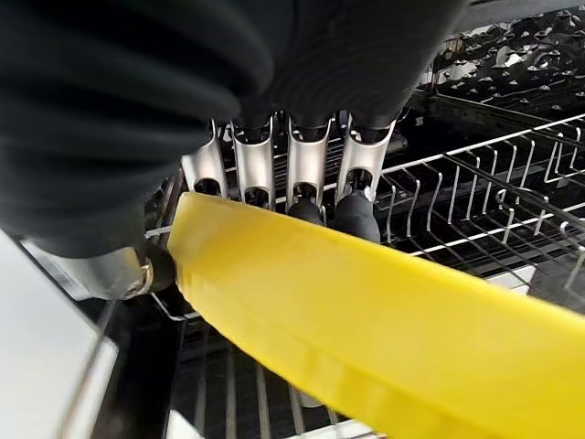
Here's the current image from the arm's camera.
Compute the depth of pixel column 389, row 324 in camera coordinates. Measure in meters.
0.063 m

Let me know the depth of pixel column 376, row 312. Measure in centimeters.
6.4 cm

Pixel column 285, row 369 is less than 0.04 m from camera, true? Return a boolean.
False

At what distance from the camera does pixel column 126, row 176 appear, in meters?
0.055 m

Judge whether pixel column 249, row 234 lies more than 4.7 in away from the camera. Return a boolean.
False

